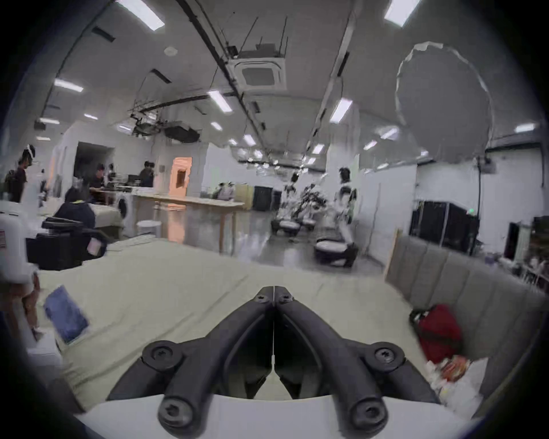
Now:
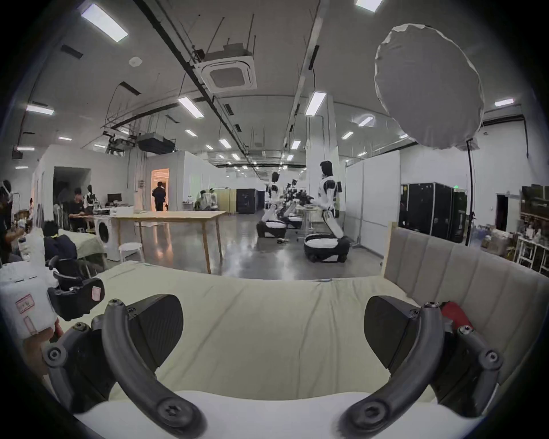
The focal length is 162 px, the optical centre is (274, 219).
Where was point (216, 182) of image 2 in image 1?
[235, 177]
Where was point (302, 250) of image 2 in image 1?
[311, 252]
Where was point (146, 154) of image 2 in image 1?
[170, 141]
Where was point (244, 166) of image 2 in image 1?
[265, 165]
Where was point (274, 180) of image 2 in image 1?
[292, 181]
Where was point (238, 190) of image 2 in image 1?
[256, 187]
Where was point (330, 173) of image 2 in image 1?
[348, 180]
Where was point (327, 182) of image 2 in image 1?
[344, 188]
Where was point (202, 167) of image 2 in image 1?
[223, 160]
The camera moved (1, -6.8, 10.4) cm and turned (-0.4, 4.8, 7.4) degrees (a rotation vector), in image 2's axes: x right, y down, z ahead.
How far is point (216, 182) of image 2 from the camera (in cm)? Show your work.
Same point in image 1: (235, 177)
Lens distortion: small
Without the rotation = (235, 177) rotated by (0.4, -4.8, -7.4) degrees = (215, 181)
Disparity in x = 215 − 216 = -1 px, too small to triangulate
Estimated depth ≈ 791.6 cm
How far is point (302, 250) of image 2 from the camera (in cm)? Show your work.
Same point in image 1: (311, 252)
Lens distortion: small
Without the rotation = (311, 252) rotated by (0.4, -4.8, -7.4) degrees = (301, 246)
Disparity in y = 246 − 250 = -4 px, too small to triangulate
Estimated depth ≈ 291.7 cm
